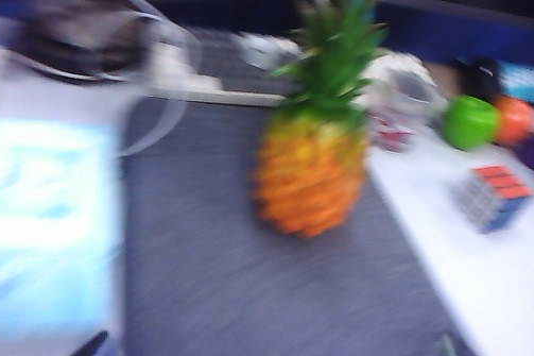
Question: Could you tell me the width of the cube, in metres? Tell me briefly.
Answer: Around 0.070 meters across.

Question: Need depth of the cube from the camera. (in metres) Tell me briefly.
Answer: Somewhere near 0.568 meters.

